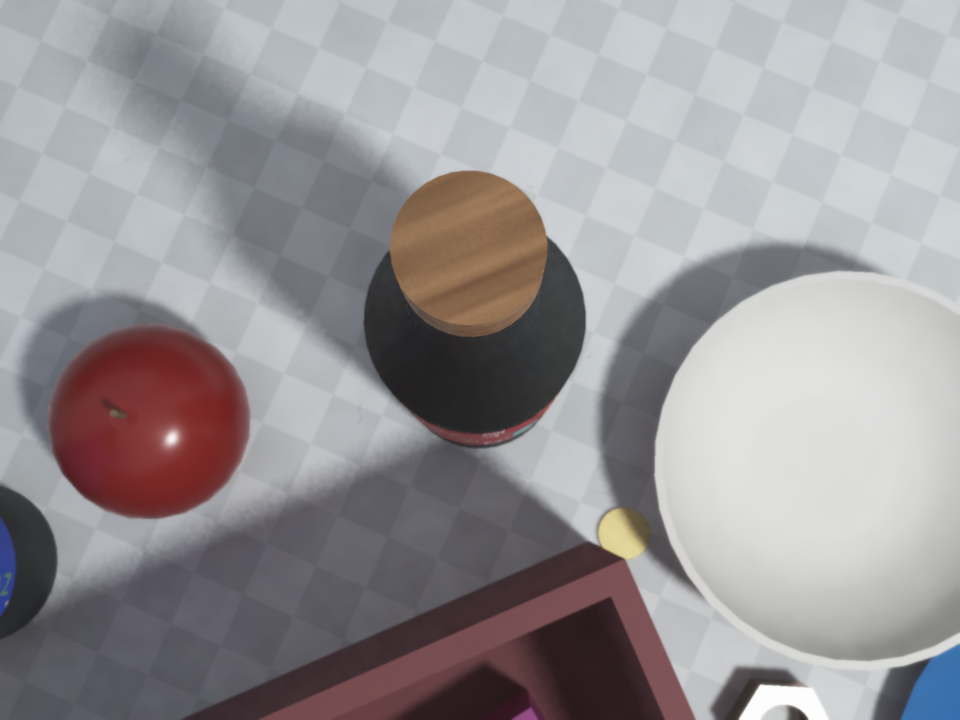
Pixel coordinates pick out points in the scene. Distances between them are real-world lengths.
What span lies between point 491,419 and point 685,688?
0.609ft

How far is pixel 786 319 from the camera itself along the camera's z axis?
43.1cm

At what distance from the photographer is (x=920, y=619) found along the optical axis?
0.414m

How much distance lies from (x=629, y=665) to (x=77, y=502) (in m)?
0.218

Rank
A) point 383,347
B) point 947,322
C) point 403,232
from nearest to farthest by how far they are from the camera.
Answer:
point 403,232 → point 383,347 → point 947,322

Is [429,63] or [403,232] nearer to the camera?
[403,232]

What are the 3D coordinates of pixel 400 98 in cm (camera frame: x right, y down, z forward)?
(-3.2, -10.4, 46.5)

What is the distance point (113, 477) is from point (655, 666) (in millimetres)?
189

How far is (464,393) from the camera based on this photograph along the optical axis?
0.292m

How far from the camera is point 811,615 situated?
42.3cm

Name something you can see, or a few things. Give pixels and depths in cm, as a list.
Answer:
- coin (624, 532): 44.4 cm
- bowl (822, 469): 44.4 cm

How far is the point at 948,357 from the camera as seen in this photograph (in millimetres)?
428

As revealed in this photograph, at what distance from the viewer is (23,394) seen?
45.3cm

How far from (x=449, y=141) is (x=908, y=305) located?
184mm

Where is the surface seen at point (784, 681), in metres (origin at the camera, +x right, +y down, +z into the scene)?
(0.113, 0.119, 0.436)

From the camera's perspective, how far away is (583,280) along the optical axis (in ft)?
1.498

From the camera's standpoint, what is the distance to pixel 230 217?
18.13 inches
